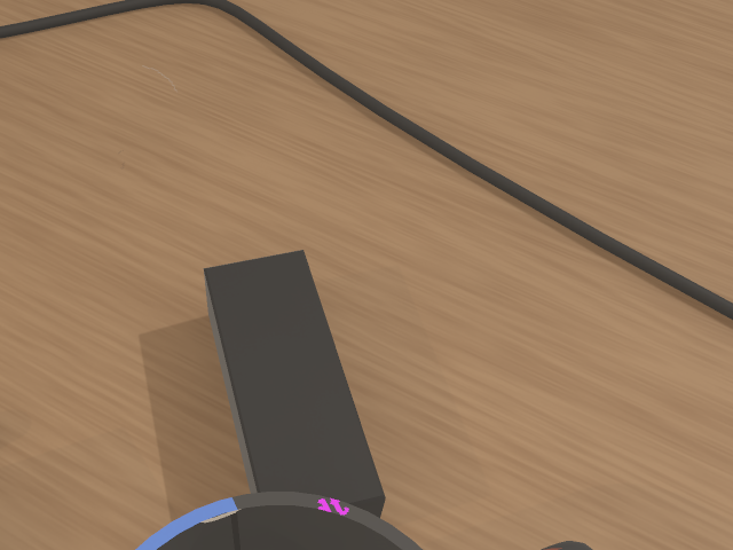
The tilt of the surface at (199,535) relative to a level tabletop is 90 deg.
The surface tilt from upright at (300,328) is 90 deg.
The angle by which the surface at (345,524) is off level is 89 deg.
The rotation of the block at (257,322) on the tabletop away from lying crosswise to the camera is 73 deg.
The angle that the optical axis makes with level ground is 53 deg.
